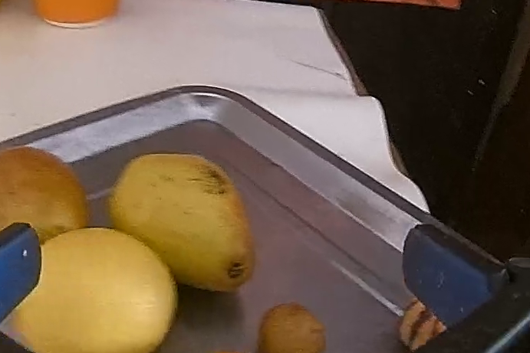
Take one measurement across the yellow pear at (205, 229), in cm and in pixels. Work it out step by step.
Physical span: about 6.9 cm
Edges: (127, 163), (251, 269)
Span in pixels = sqrt((251 - 127)^2 + (269 - 163)^2) = 163 px
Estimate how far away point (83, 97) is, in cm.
37.8
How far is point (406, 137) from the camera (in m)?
1.037
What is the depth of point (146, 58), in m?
0.437
